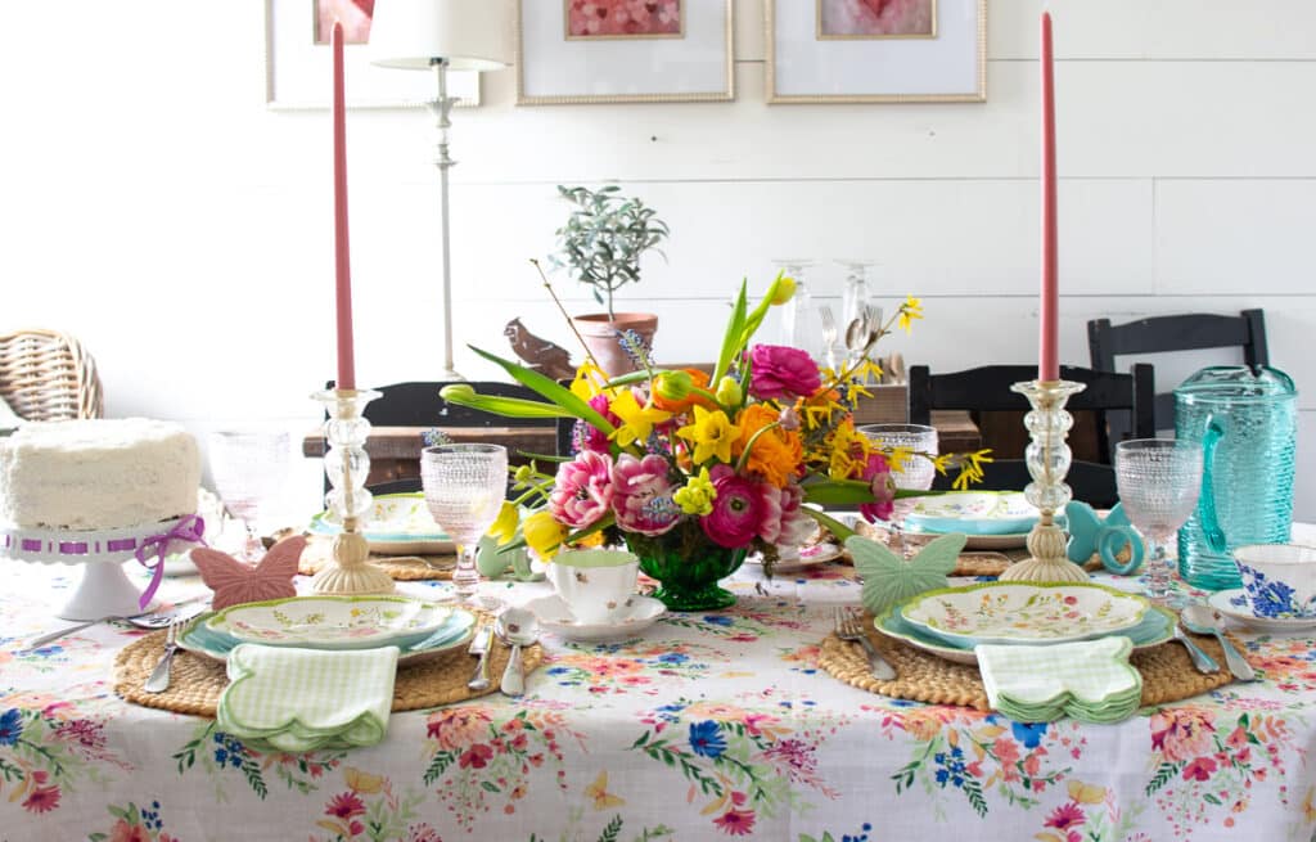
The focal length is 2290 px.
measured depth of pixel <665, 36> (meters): 3.87
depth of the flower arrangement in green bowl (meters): 2.02
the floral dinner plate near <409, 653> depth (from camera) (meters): 1.91
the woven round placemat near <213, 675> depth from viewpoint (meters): 1.91
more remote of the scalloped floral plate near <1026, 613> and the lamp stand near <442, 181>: lamp stand
